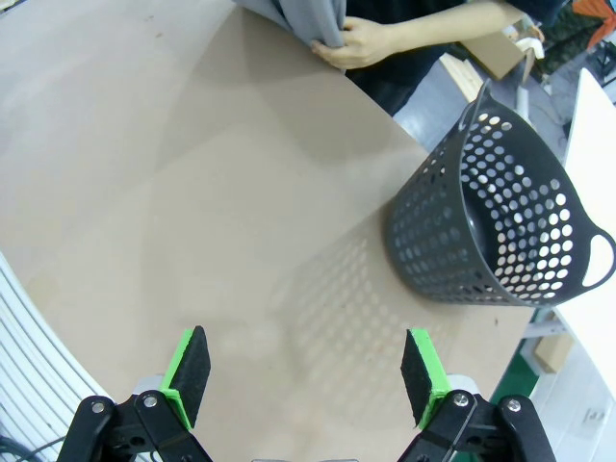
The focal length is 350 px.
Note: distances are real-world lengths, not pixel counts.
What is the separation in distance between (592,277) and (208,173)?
87.5cm

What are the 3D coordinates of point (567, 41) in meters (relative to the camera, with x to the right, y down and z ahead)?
(2.104, -1.610, 1.920)

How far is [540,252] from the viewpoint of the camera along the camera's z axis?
0.444m

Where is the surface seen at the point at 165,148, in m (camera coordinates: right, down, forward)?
(-0.196, -0.125, 0.440)

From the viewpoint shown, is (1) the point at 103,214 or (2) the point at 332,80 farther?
(2) the point at 332,80

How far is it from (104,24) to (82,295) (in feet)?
1.550

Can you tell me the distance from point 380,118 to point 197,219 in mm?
340

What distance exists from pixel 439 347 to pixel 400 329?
0.075 metres

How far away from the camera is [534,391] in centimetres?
134.9

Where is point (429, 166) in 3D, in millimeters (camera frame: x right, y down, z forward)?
(140, -85, 382)

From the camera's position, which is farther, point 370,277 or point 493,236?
point 493,236

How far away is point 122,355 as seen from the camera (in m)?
0.363

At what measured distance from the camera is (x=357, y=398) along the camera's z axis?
1.407 feet

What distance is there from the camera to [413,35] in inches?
18.78

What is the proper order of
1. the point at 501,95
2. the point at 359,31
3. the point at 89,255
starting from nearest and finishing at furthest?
the point at 89,255
the point at 359,31
the point at 501,95

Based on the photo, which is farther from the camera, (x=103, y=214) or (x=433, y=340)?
(x=433, y=340)

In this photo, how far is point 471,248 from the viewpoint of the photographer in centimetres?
31.2

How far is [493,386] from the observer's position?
1.613 ft

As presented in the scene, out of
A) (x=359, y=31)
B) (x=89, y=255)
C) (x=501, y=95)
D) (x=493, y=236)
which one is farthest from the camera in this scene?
(x=501, y=95)

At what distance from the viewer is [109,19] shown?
1.527 feet

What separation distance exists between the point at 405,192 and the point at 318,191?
12.2 cm

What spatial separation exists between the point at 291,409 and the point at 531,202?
452 millimetres

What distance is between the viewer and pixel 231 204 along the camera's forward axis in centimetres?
44.7
